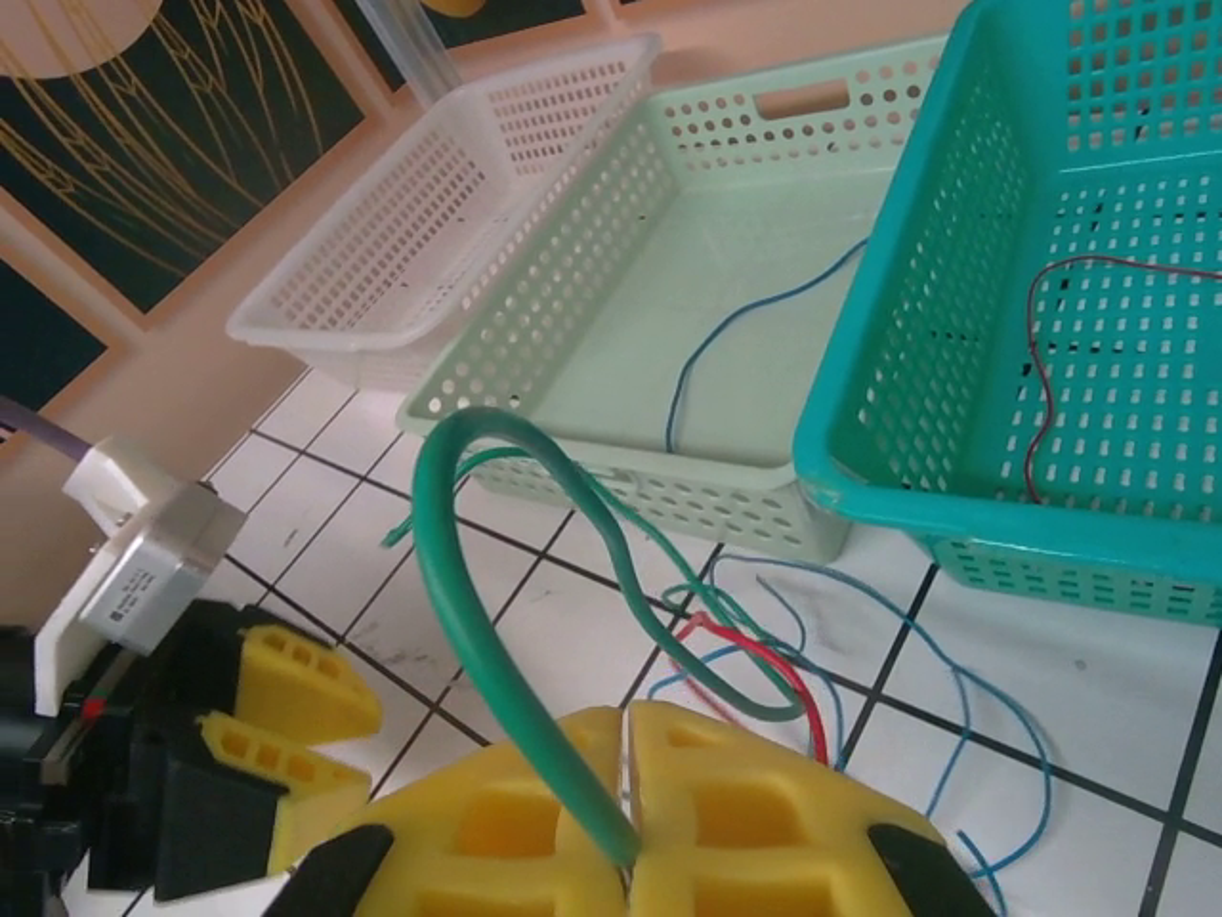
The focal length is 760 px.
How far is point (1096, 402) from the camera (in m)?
0.336
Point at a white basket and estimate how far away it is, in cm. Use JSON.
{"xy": [388, 276], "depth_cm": 69.4}
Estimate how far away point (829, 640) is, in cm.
32.5
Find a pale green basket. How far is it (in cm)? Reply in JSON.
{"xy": [732, 186], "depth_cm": 58.2}
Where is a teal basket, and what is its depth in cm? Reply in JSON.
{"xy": [1066, 138], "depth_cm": 42.2}
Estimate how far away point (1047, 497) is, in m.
0.319
